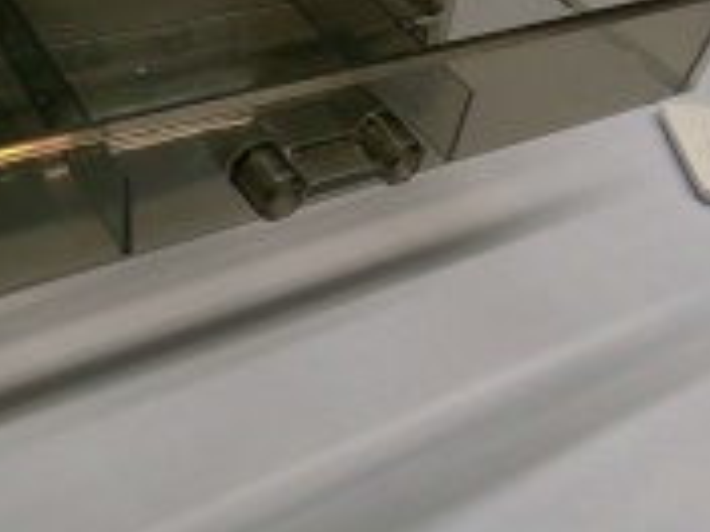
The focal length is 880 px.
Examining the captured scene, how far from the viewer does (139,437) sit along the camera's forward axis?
19.8 cm

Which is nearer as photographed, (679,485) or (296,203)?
(296,203)

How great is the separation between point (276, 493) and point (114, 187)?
0.09 meters

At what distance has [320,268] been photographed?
249 mm

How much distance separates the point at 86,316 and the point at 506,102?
4.65 inches

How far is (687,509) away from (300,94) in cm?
13.1

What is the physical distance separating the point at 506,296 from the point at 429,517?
0.259 feet

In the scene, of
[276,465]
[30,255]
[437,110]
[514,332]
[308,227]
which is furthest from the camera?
[308,227]

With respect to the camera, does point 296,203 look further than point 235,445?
No

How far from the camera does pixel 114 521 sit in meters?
0.18

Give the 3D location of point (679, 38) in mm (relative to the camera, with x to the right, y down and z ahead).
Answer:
(73, -51, 205)

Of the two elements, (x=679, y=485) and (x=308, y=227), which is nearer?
(x=679, y=485)

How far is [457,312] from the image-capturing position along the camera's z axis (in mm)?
242

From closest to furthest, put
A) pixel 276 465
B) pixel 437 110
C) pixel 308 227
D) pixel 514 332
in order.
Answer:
pixel 437 110, pixel 276 465, pixel 514 332, pixel 308 227

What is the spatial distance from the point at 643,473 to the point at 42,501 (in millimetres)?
137

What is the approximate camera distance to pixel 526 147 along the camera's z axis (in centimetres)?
31.0

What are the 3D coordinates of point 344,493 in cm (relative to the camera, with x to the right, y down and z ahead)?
(-0.2, 5.1, 19.3)

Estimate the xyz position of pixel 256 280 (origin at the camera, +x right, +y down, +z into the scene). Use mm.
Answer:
(-28, 4, 242)

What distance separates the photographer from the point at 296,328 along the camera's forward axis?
23.0cm

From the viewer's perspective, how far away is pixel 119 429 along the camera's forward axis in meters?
0.20

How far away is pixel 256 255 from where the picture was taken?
250mm

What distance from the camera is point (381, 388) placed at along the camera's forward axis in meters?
0.22

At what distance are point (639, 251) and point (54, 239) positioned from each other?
7.50 inches
